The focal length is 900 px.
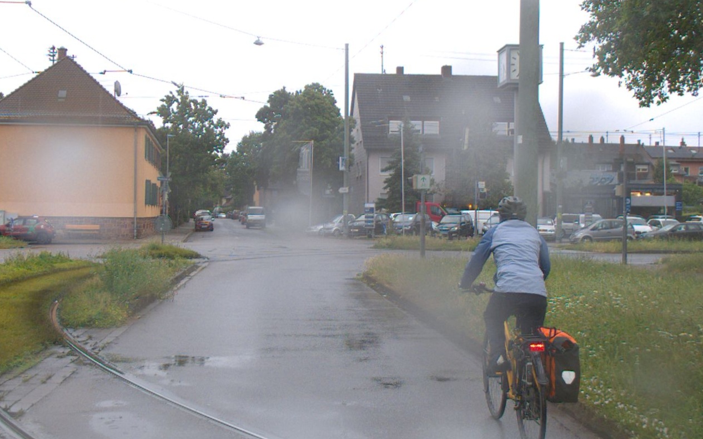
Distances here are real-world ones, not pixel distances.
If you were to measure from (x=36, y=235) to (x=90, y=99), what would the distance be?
32.6 ft

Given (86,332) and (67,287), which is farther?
(67,287)

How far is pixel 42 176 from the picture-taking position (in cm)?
5280

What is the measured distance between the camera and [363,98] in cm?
7994

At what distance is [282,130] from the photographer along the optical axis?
72.8 m

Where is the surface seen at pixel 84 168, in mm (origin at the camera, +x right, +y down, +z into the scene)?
(-16133, -2932, 53192)

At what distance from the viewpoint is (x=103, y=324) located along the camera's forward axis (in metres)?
12.1

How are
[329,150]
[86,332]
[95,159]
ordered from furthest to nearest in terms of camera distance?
[329,150], [95,159], [86,332]

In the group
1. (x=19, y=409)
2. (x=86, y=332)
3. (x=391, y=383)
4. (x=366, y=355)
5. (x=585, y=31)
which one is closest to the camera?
(x=19, y=409)

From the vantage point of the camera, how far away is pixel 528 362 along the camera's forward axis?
20.1ft

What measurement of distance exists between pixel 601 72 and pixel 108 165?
36412 millimetres

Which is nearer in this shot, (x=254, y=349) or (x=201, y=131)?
(x=254, y=349)

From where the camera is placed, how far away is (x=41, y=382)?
7.98 metres

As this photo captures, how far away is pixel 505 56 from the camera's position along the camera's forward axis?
19.4 metres

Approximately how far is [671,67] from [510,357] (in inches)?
835

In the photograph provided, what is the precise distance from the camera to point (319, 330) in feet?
40.4

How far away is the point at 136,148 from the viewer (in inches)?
2114

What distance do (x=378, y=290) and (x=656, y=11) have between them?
9.43 m

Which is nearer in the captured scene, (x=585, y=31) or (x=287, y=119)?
(x=585, y=31)

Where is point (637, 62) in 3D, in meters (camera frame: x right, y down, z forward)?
(7.79, -4.09, 24.96)

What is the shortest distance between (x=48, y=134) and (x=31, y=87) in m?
3.61

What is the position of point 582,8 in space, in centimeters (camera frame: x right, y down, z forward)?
(618, -541, 2441)

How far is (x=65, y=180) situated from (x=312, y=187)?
21.6m
